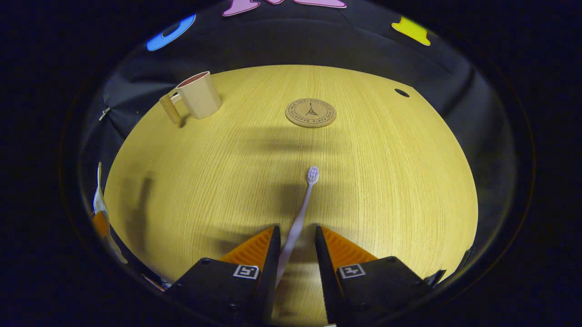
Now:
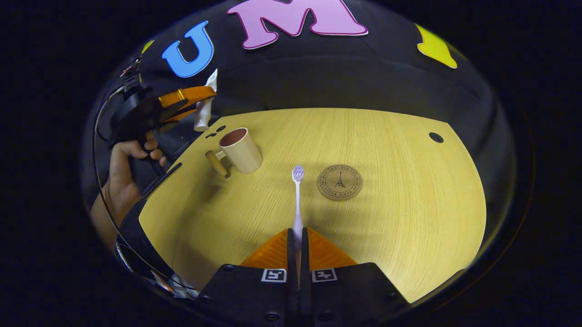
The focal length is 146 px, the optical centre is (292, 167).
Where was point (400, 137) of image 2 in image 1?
[368, 87]
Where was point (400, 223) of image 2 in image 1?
[387, 151]
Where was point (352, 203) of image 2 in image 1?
[328, 134]
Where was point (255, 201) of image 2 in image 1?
[214, 140]
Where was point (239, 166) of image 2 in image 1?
[196, 111]
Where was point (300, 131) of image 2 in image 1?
[263, 79]
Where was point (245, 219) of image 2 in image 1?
[202, 161]
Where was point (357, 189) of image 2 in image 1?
[332, 117]
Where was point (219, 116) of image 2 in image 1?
[179, 82]
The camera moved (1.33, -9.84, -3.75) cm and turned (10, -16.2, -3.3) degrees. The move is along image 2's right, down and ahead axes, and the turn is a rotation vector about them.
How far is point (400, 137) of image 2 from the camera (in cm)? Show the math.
In image 1: (368, 87)
Lens distortion: too large to triangulate
Depth by eye ≈ 31.9 cm
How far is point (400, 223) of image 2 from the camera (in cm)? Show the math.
In image 1: (387, 151)
Lens distortion: too large to triangulate
Depth by eye ≈ 18.3 cm
